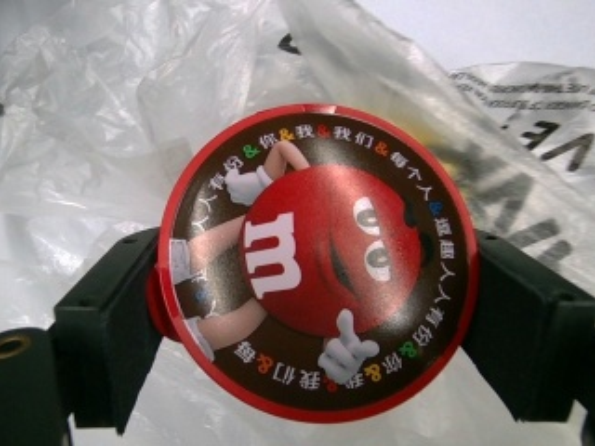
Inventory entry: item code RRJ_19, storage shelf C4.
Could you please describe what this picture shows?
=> A black gripper holds a round, red-rimmed item decorated with a red M&M's character and Chinese characters, with crumpled translucent plastic bags behind it.
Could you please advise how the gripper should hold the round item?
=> Please grip it gently and evenly on opposite sides of its rim so that it doesn't slip or dent.
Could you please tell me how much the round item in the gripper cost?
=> I'm sorry, but the price can't be determined from this photo.
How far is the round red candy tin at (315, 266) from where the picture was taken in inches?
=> The estimated depth of the round red candy tin at (315, 266) from the camera is 3.2 inches.
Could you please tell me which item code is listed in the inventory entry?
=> RRJ_19
